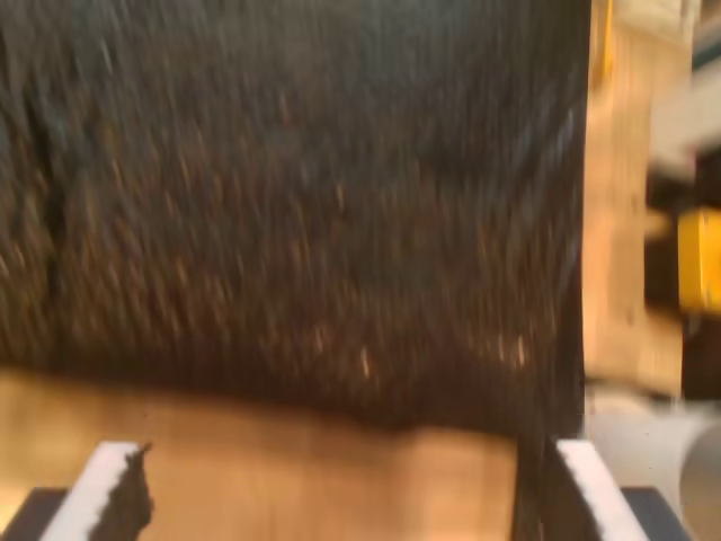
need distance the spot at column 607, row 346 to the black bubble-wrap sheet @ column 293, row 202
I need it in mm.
292 millimetres
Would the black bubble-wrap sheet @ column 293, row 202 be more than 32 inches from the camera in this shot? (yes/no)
no
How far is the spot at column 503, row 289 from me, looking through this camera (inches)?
15.6 inches
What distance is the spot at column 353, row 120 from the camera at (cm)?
38.9 centimetres
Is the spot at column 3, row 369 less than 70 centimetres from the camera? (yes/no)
yes
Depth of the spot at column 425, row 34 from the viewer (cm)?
41.3 centimetres
